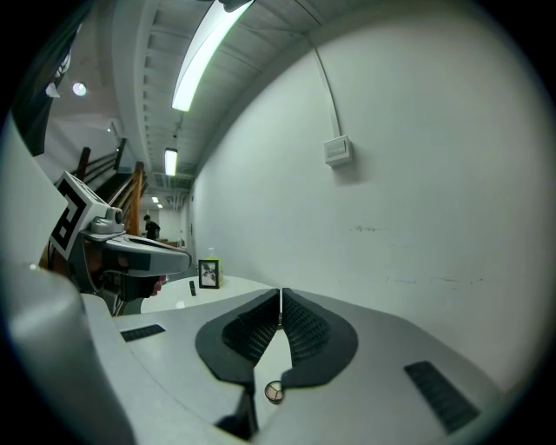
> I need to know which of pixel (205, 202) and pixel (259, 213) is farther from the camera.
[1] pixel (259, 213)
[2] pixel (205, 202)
[2] pixel (205, 202)
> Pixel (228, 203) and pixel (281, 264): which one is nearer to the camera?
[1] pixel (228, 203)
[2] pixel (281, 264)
[2] pixel (281, 264)
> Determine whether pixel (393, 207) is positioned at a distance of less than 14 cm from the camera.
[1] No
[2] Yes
[1] No
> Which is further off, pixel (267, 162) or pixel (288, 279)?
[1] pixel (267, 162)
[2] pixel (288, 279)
[1] pixel (267, 162)
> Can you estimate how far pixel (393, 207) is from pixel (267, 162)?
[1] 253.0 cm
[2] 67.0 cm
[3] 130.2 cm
[2] 67.0 cm
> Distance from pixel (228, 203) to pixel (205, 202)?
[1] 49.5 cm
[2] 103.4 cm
[2] 103.4 cm
